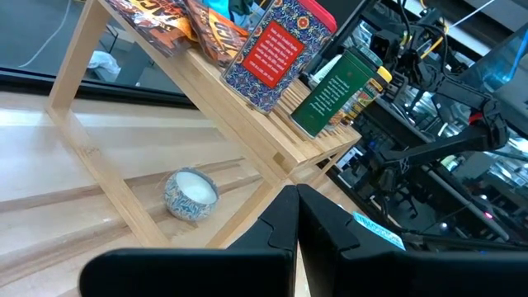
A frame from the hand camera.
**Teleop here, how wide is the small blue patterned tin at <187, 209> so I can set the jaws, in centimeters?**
6.2 centimeters

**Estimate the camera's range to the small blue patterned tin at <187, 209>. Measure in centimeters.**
29.2 centimeters

